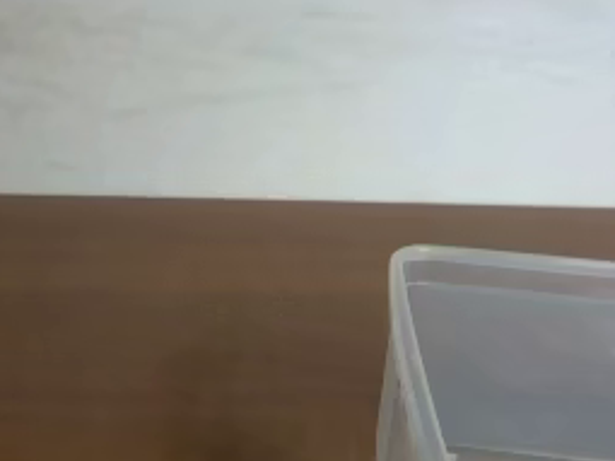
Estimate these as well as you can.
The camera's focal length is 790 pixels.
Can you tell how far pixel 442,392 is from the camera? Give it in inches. About 14.7 inches.
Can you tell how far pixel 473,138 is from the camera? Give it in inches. About 25.9 inches.
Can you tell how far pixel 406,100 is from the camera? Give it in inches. About 24.9 inches.
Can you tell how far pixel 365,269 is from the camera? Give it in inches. About 21.7 inches.
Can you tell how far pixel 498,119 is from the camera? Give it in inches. About 25.8 inches.
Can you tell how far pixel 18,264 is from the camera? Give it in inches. About 19.3 inches.
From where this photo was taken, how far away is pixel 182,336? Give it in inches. About 17.3 inches.
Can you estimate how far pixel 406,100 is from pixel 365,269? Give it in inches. About 6.0 inches.
